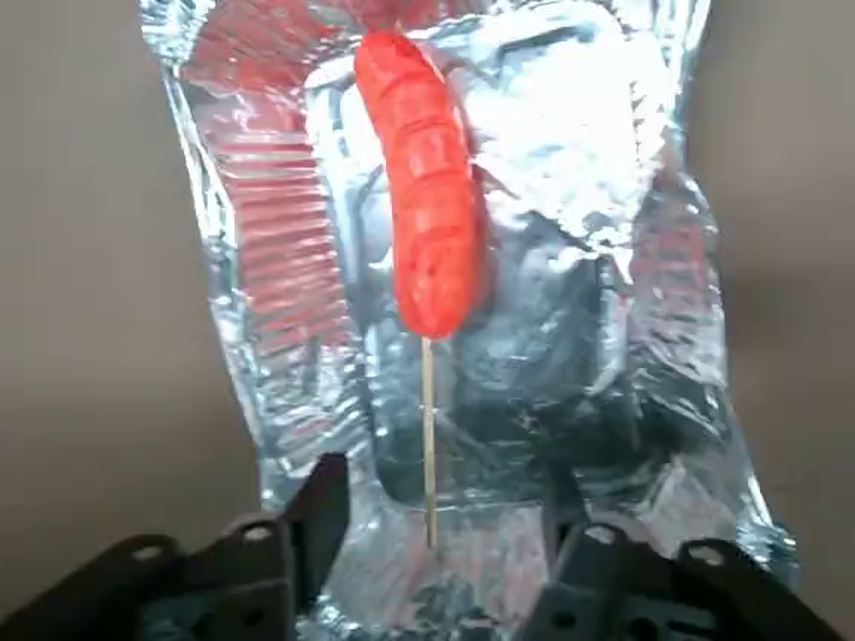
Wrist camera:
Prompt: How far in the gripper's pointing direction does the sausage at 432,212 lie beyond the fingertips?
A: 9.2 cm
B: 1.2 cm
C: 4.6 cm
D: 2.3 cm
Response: C: 4.6 cm

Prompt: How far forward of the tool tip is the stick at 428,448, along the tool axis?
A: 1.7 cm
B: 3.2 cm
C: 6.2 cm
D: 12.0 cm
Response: C: 6.2 cm

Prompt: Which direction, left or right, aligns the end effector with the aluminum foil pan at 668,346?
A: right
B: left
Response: A: right

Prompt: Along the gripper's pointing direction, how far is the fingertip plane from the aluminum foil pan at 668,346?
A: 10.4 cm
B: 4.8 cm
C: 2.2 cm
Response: C: 2.2 cm

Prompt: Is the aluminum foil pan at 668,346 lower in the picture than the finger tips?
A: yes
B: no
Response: B: no

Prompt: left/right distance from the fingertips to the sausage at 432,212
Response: 0.8 cm left

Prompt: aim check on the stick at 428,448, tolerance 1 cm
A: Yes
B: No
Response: B: No

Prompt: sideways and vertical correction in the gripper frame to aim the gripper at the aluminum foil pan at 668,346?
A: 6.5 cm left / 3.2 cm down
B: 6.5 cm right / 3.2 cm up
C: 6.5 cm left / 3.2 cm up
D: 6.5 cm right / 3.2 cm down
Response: B: 6.5 cm right / 3.2 cm up

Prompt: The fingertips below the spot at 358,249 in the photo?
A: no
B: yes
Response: B: yes

